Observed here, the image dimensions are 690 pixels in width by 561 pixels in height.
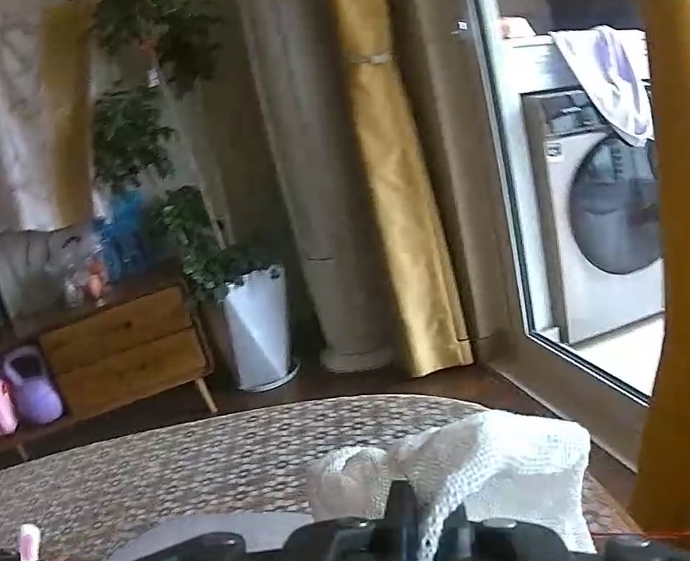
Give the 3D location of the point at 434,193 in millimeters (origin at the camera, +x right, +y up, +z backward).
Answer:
(250, 252, -1720)

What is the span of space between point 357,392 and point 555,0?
5.710 feet

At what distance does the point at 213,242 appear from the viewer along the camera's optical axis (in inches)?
75.93

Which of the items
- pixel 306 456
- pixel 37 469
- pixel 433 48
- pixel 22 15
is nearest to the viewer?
pixel 306 456

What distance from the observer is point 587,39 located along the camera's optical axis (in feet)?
5.404

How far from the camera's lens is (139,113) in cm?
176.9

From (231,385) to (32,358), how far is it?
2.270 feet

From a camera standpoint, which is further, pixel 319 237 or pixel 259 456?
pixel 319 237

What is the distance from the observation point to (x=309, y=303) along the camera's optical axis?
6.878ft

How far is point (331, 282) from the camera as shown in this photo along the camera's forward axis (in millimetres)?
1903

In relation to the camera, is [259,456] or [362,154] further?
[362,154]

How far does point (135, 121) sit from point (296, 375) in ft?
3.237

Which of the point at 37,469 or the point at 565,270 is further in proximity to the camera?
the point at 565,270

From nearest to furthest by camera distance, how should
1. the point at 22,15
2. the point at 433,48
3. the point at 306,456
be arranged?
the point at 306,456, the point at 433,48, the point at 22,15

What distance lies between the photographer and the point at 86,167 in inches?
72.35

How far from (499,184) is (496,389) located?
56.6 centimetres

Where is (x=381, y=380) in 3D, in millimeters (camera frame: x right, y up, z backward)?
(112, -308, -1871)

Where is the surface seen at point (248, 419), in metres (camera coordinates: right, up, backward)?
(-0.134, -0.186, -0.811)

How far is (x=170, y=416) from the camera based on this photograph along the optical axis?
1878mm

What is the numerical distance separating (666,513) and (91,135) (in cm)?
186.0

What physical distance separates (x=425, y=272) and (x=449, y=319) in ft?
0.533

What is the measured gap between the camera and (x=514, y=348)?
1.721m

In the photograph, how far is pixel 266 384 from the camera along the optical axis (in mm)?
1999
